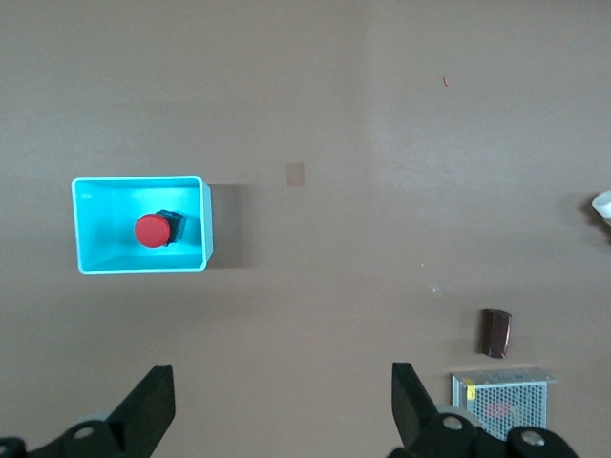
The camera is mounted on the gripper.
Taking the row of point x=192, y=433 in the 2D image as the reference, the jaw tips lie above it.
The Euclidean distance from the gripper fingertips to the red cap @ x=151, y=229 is 29.8 cm.
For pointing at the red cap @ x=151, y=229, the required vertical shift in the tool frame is up.
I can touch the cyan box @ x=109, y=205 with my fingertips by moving 24.3 cm to the left, 7.0 cm up and 31.0 cm forward.
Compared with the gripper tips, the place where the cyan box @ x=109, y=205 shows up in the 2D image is higher.
